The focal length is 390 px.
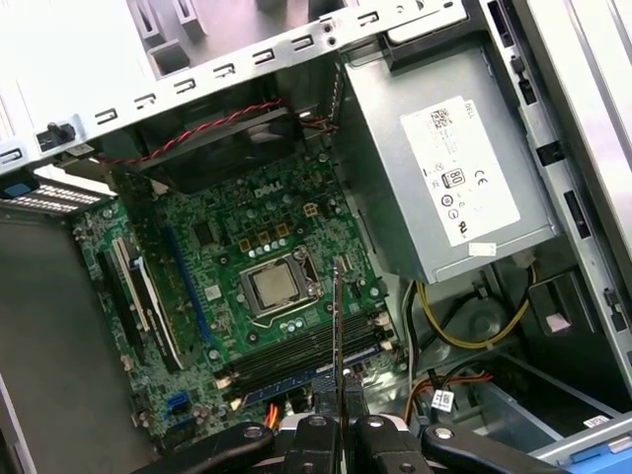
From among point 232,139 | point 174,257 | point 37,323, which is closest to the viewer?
point 232,139

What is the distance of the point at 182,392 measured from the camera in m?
0.351

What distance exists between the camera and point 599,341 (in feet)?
0.737

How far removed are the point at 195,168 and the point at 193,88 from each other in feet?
0.210

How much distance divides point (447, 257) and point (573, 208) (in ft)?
0.235

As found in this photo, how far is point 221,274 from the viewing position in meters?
0.357

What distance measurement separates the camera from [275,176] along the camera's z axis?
0.360 m

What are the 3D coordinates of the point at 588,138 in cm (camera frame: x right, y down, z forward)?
(14.2, -5.3, 20.1)

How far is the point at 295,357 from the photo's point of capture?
35.0 centimetres

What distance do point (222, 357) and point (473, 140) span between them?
272 millimetres

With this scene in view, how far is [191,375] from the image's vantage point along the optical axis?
35.3 cm

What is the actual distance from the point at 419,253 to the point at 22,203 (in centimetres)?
28.5

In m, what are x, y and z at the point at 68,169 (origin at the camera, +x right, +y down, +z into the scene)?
(-0.160, -0.047, 0.253)

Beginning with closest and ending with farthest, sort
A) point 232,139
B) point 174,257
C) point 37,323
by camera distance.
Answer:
point 232,139
point 37,323
point 174,257

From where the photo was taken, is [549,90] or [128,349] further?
[128,349]

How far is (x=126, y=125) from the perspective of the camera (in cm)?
20.4

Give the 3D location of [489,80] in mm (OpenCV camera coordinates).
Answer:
(99, -91, 221)

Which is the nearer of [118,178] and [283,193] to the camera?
[118,178]

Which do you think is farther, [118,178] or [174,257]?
[174,257]

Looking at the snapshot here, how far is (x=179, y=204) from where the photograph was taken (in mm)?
360

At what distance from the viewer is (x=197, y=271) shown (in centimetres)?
35.7

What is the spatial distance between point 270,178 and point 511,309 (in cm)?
25.5

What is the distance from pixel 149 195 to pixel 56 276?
9.9cm
